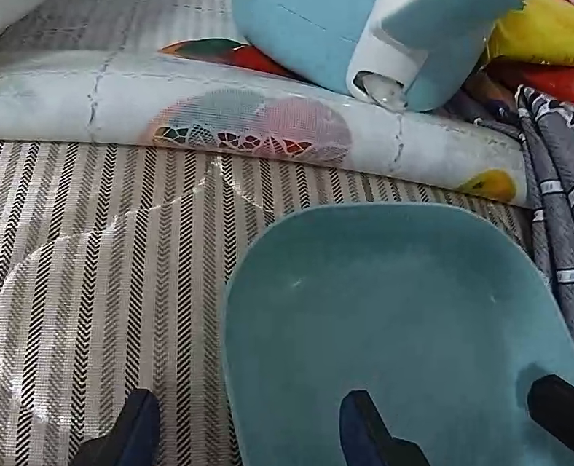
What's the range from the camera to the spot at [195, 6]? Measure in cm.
24.7 cm

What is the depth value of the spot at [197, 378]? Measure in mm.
130 mm

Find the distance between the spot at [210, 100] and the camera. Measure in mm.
160 mm

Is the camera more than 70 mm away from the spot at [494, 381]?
yes

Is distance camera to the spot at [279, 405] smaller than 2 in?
no

